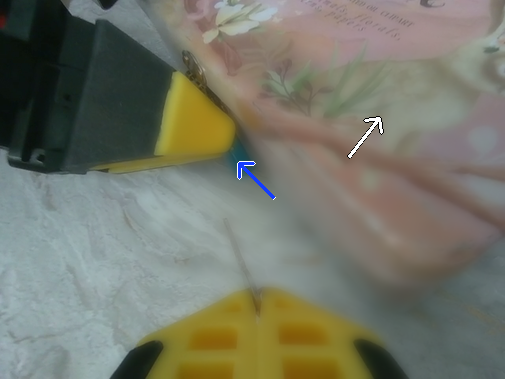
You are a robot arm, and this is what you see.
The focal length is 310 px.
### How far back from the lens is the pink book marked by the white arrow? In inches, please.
approx. 3.6 inches

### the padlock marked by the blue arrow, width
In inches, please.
approx. 0.4 inches

